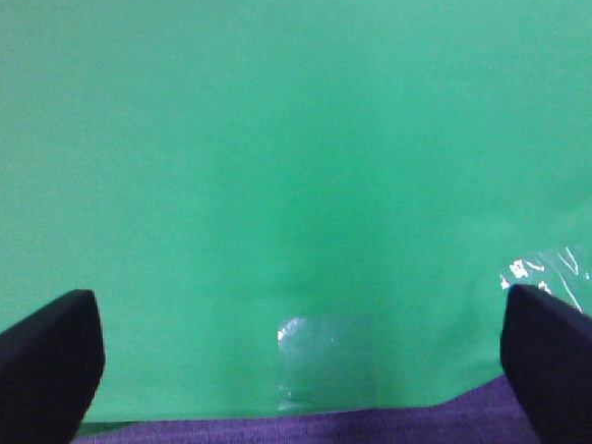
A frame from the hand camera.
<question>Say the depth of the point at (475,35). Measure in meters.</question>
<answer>Estimated at 0.369 m.</answer>
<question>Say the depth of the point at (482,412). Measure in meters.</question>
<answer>Estimated at 0.297 m.</answer>
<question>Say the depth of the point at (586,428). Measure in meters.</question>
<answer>Estimated at 0.093 m.</answer>
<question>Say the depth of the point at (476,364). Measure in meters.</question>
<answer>Estimated at 0.303 m.</answer>
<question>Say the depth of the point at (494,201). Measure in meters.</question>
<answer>Estimated at 0.332 m.</answer>
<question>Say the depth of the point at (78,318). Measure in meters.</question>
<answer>Estimated at 0.110 m.</answer>
